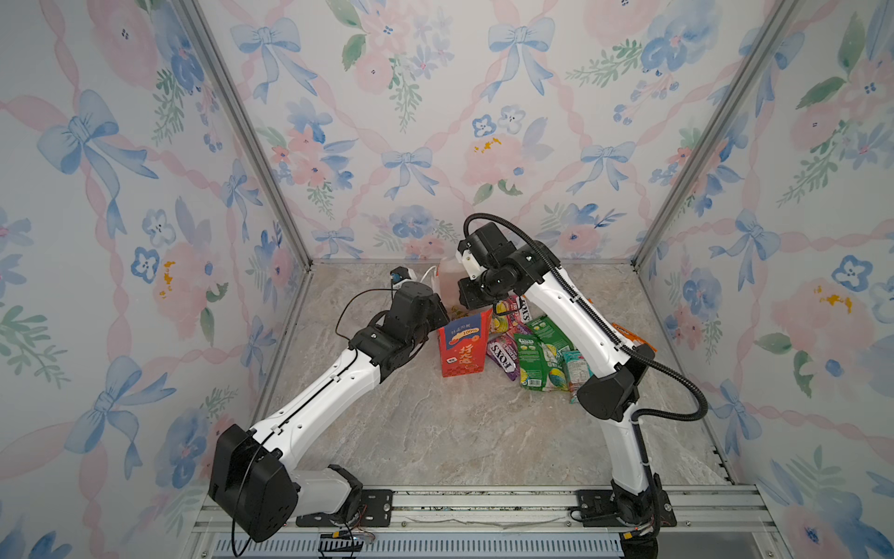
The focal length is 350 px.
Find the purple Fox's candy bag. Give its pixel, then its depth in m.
(504, 351), 0.969 m
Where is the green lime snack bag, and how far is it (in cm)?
(531, 363), 93.5 cm
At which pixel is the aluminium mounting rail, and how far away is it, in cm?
(750, 532), 73.1 cm
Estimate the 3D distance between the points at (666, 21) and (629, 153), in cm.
29.6
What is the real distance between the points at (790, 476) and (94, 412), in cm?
124.2
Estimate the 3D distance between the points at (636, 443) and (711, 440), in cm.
46.9
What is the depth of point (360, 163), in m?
0.99
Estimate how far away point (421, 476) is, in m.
0.80
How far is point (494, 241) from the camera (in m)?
0.62
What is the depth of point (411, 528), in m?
0.73
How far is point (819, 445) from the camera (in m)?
0.65
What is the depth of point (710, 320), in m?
0.93
